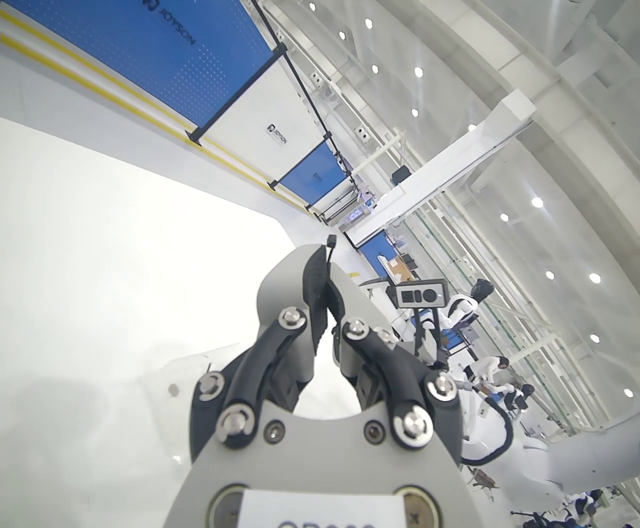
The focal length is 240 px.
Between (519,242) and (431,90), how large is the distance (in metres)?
3.502

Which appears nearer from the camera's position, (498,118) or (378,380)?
(378,380)

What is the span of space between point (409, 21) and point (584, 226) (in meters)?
4.370

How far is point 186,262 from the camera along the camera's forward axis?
36.0 cm

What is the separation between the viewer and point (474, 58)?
321.4 centimetres

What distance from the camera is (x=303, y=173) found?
3853mm

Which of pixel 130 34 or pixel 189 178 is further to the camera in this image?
pixel 189 178

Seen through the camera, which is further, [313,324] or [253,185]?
[253,185]

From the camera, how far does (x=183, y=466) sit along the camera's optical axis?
20.1cm

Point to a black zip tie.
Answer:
[330, 243]

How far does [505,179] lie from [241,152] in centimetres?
454.4

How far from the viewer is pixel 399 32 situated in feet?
13.061

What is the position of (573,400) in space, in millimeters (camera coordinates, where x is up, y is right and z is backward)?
(-2668, 4832, -4187)

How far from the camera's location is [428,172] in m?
3.996

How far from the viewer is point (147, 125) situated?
1.886 meters

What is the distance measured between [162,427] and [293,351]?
0.716 ft

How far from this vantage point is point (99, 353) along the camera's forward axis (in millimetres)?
200

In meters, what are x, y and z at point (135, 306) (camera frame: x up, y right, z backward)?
(-0.046, -0.209, -0.253)
